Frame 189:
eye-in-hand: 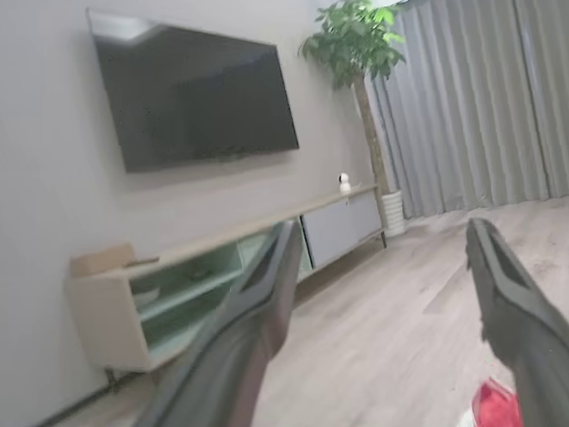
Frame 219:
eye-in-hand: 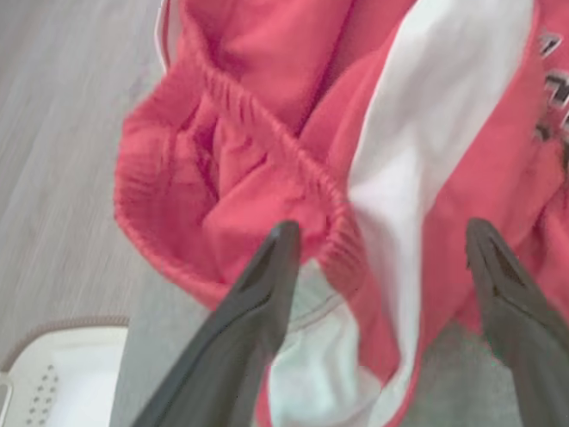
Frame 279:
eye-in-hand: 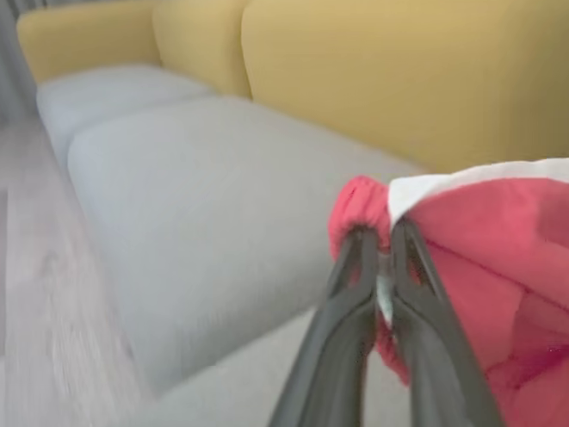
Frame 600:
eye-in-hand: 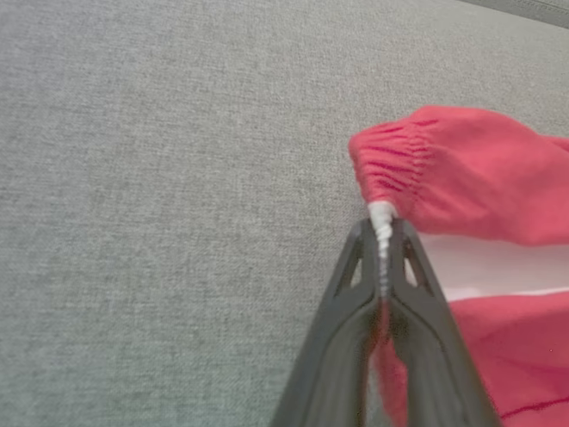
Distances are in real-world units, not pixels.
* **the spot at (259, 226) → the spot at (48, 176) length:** 0.07 metres
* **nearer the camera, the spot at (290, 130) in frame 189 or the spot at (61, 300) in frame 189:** the spot at (61, 300) in frame 189
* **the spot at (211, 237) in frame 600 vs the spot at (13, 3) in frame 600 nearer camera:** the spot at (211, 237) in frame 600
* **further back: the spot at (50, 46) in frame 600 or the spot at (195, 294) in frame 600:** the spot at (50, 46) in frame 600
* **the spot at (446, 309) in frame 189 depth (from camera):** 1.76 metres
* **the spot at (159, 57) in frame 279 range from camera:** 2.62 metres
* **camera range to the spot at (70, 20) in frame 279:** 2.44 metres
